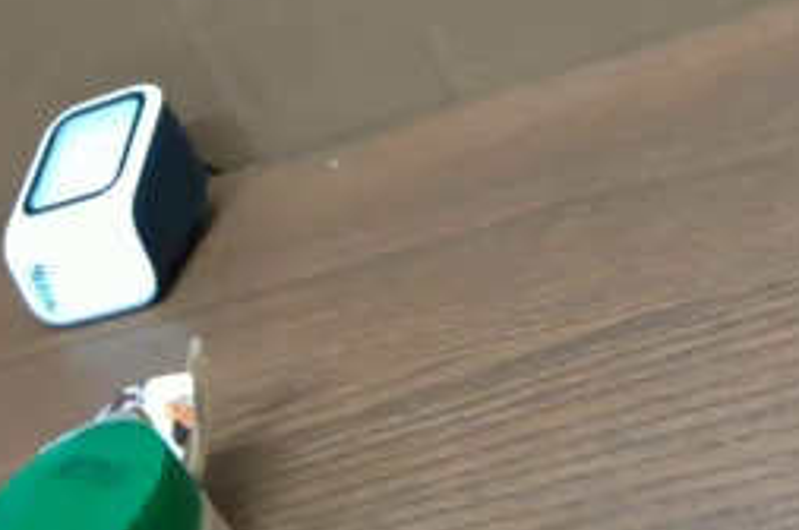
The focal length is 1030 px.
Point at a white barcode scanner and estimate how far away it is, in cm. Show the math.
Pixel: (108, 209)
Edges: (4, 244), (203, 172)
Span in pixels = sqrt((203 - 4)^2 + (244 - 172)^2) = 212 px
Real span: about 12.4 cm
Depth = focal length * real span / span in pixels = 1030 * 12.4 / 212 = 60.2 cm
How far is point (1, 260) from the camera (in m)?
0.739
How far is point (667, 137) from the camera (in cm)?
51.5
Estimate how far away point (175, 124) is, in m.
0.627
